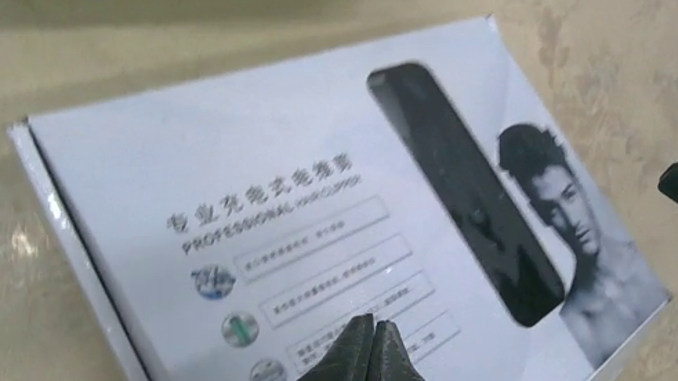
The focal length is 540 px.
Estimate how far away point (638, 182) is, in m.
0.543
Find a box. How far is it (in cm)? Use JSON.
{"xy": [392, 178], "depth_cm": 26.2}
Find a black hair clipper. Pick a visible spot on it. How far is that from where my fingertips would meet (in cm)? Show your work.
Where the fingertips would meet: pixel (374, 328), depth: about 14.8 cm
Black hair clipper: pixel (464, 180), depth: about 28.2 cm
Ahead = object depth - fingertip depth = 28.2 - 14.8 = 13.4 cm
Right of the fingertips: about 4.0 cm
Down from the fingertips: about -5.5 cm
Straight-line distance = sqrt(ahead^2 + right^2 + down^2) = sqrt(13.4^2 + 4.0^2 + (-5.5)^2) = 15.0 cm
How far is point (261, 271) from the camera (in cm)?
22.5
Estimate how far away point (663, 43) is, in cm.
60.1
